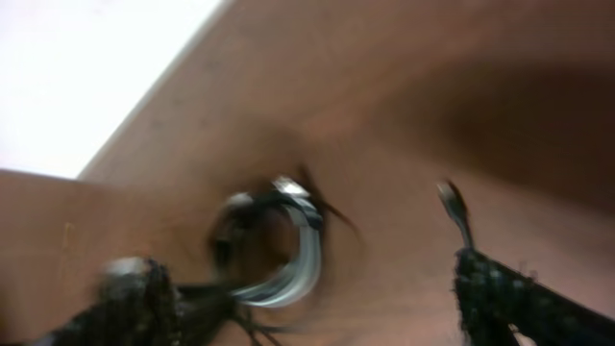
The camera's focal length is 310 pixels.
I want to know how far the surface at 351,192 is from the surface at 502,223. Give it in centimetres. 12.1 cm
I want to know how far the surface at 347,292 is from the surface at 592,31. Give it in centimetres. 25.1 cm
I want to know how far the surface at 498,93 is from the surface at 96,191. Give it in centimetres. 86.4 cm
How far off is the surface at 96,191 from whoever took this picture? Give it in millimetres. 772 mm
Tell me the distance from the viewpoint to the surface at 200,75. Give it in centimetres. 52.8 cm
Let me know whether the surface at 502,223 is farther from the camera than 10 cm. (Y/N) Y
